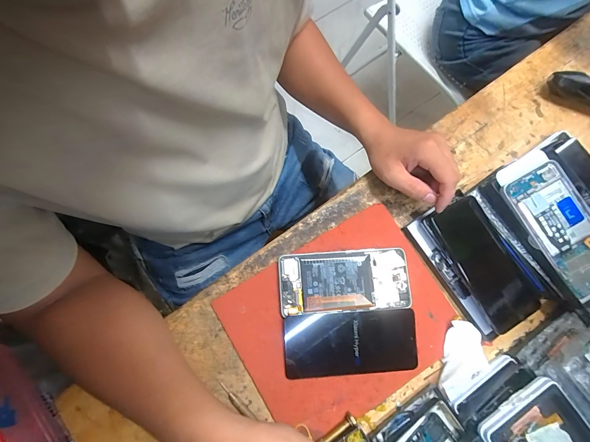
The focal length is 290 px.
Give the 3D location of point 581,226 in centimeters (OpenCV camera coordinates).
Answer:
(34.4, 0.7, 35.0)

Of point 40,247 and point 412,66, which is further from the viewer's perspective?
point 412,66

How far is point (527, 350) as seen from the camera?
353 millimetres

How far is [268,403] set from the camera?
330 mm

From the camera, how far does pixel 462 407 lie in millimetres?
336

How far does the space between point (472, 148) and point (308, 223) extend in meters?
0.265

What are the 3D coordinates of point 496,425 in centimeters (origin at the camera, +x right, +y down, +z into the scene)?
(20.5, 20.8, 29.7)

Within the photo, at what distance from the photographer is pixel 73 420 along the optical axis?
306 millimetres

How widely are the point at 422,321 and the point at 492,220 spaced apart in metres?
0.165

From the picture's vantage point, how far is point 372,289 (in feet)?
1.172

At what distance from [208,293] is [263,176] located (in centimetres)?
19.6

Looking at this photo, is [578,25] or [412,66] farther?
[412,66]

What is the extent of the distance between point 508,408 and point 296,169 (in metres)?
0.446

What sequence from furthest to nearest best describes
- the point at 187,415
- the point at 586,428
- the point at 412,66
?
the point at 412,66
the point at 586,428
the point at 187,415

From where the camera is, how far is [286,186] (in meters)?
0.550

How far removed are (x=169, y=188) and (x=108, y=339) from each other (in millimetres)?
164

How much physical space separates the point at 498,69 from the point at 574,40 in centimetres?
21.5

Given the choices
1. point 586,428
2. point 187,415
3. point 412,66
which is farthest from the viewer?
point 412,66

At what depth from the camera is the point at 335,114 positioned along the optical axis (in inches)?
16.80

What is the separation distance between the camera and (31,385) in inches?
13.53

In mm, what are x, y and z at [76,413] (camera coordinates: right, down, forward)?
(-231, 204, 309)

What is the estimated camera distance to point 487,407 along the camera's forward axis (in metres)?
0.325

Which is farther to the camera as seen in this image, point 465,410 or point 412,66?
point 412,66
